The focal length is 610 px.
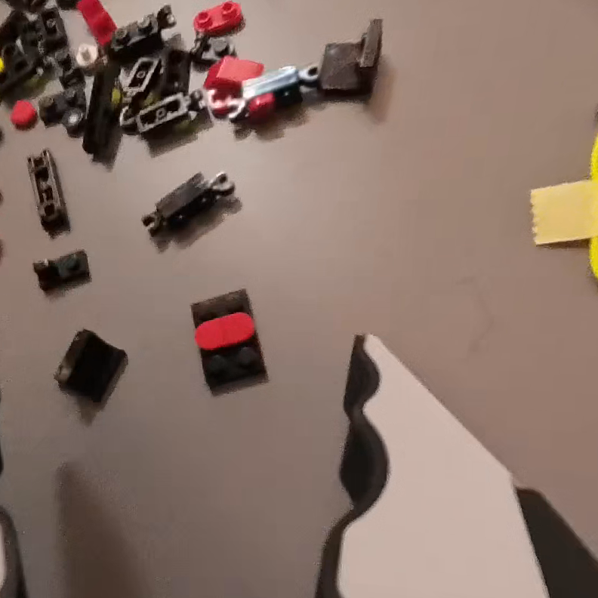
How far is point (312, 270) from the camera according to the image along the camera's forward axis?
172mm

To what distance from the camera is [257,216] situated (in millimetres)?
181

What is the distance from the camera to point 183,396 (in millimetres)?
161

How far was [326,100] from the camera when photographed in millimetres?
194

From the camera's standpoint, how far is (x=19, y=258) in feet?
0.61

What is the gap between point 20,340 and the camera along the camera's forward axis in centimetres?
17.3

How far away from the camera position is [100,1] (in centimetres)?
21.6
